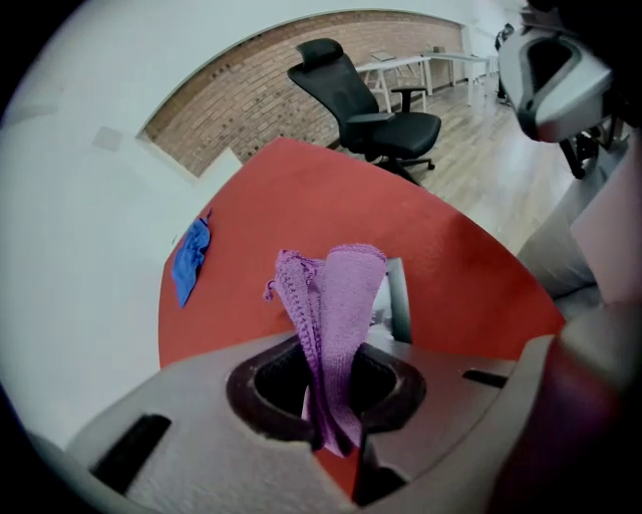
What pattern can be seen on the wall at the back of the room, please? A brick pattern
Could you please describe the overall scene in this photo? A gripper holds a piece of purple knitted fabric above a red tabletop, with a crumpled blue item lying off to the left. Behind the table are a black office chair, white desks and a curved-looking brick wall. Part of a person and another grey device can be seen on the right.
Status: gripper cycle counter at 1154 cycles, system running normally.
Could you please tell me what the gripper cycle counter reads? The gripper cycle counter reads 1154 cycles.
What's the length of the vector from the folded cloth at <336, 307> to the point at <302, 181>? Somewhere around 11.0 inches.
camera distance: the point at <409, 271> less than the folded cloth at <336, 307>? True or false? false
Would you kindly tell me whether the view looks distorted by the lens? Yes, it has a strong wide-angle, fisheye-like distortion with dark corners.
